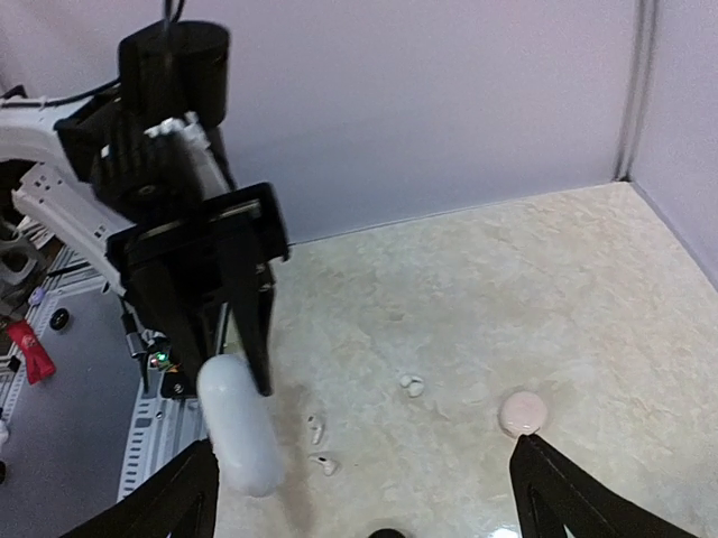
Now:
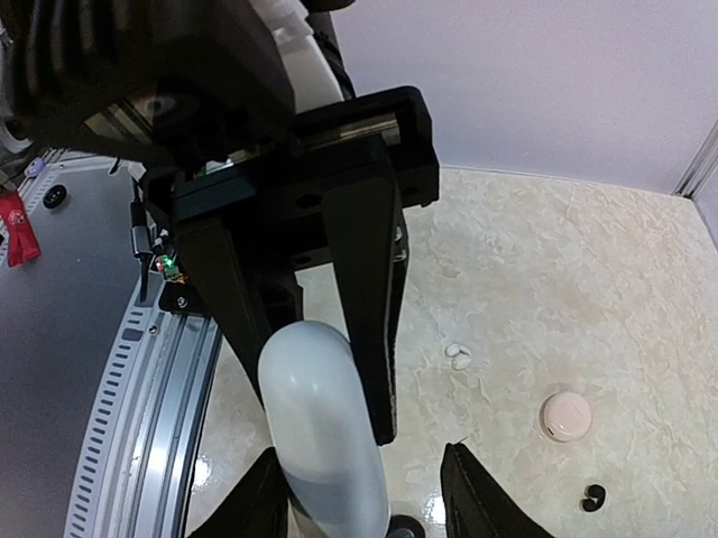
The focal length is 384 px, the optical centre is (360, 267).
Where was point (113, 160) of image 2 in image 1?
[104, 280]
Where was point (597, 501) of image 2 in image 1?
hidden
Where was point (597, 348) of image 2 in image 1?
[545, 346]
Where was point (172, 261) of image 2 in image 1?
[164, 355]
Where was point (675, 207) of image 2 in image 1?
[610, 194]
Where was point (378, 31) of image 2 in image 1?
[292, 125]
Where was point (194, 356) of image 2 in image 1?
[195, 430]
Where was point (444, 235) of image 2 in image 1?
[387, 286]
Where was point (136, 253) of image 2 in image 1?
[133, 355]
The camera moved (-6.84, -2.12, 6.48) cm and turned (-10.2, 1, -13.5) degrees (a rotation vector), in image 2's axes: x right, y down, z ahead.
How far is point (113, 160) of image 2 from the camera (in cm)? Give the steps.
In image 1: (104, 280)
Lens distortion: too large to triangulate
Estimated depth: about 57.2 cm
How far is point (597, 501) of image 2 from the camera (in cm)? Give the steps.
In image 1: hidden, so can't triangulate
Estimated depth: about 26.0 cm
